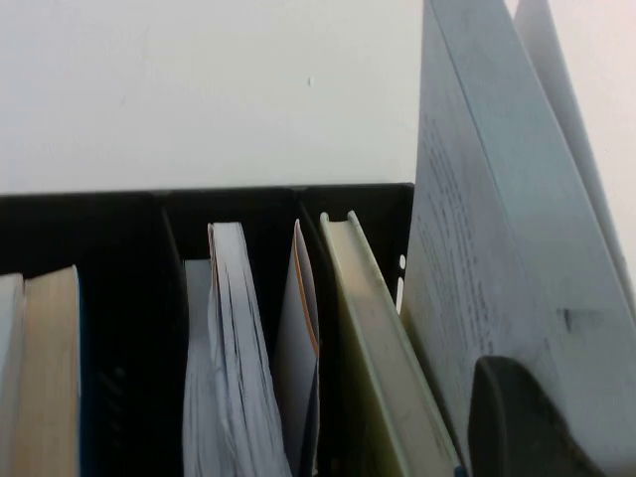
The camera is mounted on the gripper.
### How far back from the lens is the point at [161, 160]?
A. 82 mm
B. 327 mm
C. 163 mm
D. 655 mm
B. 327 mm

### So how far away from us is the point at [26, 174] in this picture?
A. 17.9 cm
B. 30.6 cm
B. 30.6 cm

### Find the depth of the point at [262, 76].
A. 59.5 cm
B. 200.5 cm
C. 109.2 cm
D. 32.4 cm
D. 32.4 cm

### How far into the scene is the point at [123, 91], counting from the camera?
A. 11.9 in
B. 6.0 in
A. 11.9 in

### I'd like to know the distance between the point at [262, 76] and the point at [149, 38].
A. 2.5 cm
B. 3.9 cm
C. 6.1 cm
C. 6.1 cm

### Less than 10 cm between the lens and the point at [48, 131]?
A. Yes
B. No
B. No

